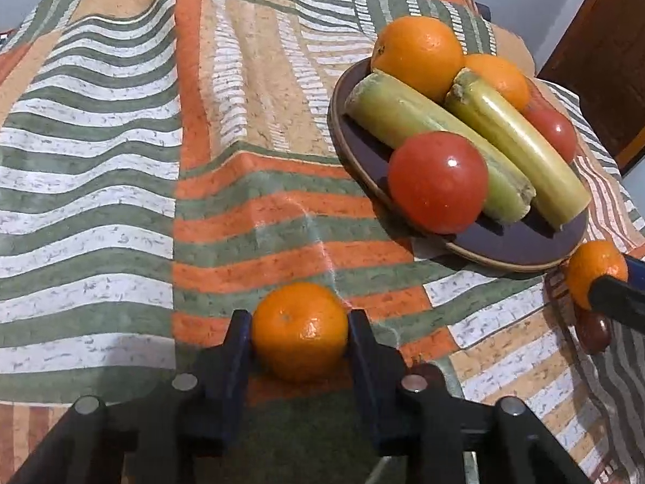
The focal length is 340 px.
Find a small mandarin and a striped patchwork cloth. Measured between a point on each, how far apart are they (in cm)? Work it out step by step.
Small mandarin: pixel (300, 331), depth ≈ 10.2 cm
Striped patchwork cloth: pixel (83, 156), depth ≈ 15.5 cm
Offset across the image ≈ 14.3 cm
Depth offset = 15.5 - 10.2 = 5.3 cm
Total distance = √(offset across the image² + depth offset²) = √(14.3² + 5.3²) = 15.3 cm
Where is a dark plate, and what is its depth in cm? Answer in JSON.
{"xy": [506, 249], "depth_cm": 15.0}
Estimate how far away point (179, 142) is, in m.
0.172
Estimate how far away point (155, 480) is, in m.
0.045
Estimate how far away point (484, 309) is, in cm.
13.8
